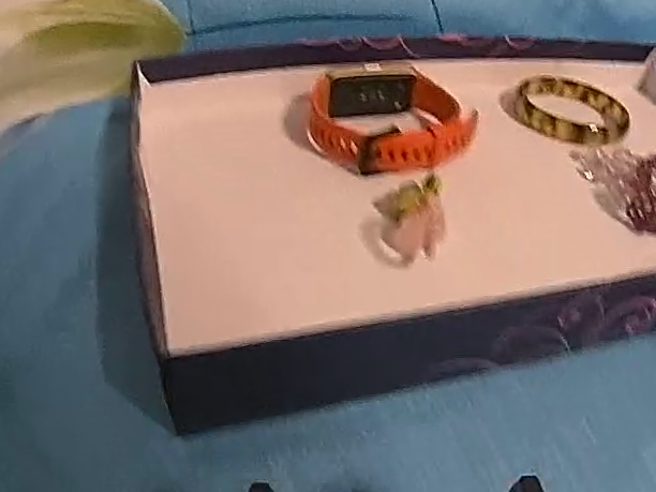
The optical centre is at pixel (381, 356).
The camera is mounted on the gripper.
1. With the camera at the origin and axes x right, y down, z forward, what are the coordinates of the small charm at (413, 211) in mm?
(8, -42, 233)
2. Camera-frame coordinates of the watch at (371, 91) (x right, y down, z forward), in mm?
(-9, -108, 286)
